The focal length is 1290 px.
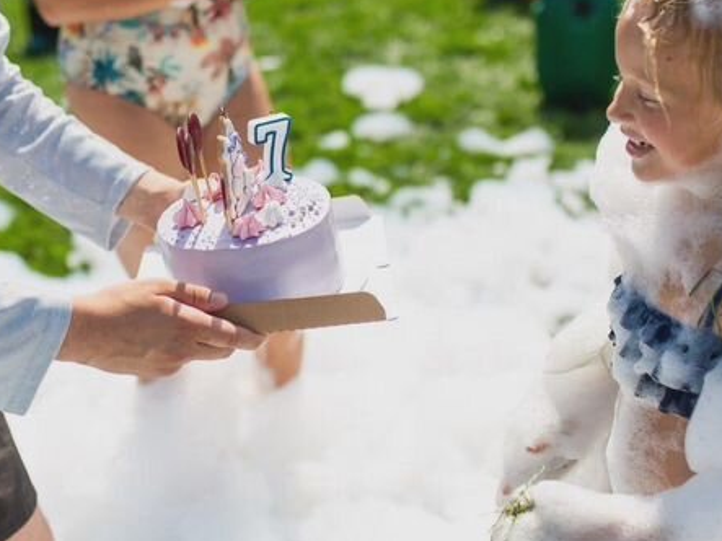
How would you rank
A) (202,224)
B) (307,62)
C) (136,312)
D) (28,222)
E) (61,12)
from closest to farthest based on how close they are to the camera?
(136,312) → (202,224) → (61,12) → (28,222) → (307,62)

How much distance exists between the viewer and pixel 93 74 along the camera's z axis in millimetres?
3063

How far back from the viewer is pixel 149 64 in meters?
3.03

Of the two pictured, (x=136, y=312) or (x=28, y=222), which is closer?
(x=136, y=312)

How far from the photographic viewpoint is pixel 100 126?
305 centimetres

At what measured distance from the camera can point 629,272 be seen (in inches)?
71.7

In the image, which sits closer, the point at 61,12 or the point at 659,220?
the point at 659,220

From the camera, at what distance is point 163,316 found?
1623mm

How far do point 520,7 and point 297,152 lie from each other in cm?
253

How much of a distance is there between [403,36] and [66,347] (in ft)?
17.2

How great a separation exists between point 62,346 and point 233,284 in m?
0.32

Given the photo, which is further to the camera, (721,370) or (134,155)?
(134,155)

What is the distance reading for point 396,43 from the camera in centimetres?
650

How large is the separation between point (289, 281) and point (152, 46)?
1.36m

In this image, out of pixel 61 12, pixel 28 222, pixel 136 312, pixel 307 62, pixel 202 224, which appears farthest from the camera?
pixel 307 62

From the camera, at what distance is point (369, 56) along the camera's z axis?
20.7ft

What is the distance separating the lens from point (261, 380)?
342 centimetres

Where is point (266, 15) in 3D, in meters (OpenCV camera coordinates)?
(-0.53, -1.44, 7.23)

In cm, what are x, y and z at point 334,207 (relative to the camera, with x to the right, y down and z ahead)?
(-4, -11, 221)

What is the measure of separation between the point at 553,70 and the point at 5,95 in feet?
11.9

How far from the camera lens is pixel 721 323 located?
5.48ft

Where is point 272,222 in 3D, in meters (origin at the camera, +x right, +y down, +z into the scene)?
(-0.13, -0.07, 1.89)

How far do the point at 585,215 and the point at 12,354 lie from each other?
9.97 ft
